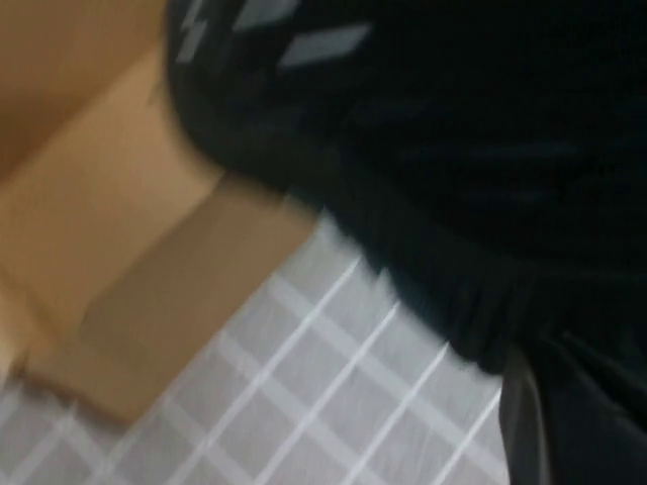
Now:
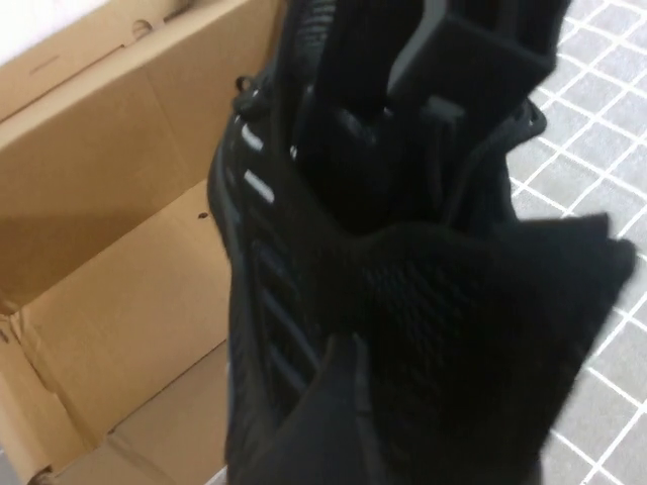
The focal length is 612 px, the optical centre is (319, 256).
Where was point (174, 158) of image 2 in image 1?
[103, 53]
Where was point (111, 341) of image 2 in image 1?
[63, 251]
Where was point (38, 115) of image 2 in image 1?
out of view
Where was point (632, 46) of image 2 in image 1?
out of view
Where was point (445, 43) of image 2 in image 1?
moved
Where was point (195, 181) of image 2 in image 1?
[129, 78]
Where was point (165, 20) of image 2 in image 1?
out of view
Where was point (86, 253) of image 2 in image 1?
[23, 164]
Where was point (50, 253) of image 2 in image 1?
out of view
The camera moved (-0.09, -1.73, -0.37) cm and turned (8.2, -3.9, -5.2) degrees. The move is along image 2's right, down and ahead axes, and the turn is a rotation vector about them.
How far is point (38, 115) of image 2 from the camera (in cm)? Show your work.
Same point in image 1: out of view, so can't triangulate
Depth ≈ 40.3 cm
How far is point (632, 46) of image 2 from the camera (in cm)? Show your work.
Same point in image 1: out of view, so can't triangulate
Depth ≈ 55.4 cm
